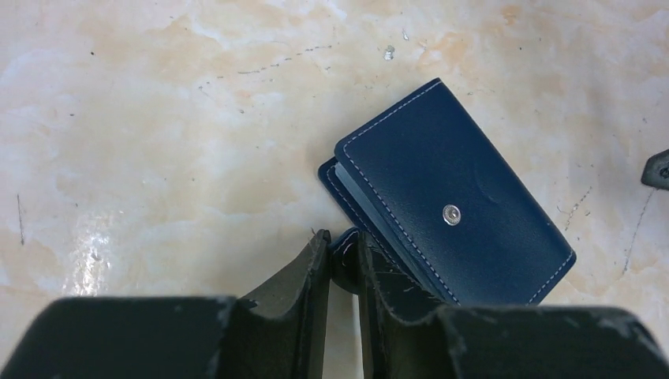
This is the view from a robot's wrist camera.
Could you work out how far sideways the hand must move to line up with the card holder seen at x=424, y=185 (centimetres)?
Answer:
right 3.5 cm
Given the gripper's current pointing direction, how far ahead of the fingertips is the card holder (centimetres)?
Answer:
roughly 1.2 cm
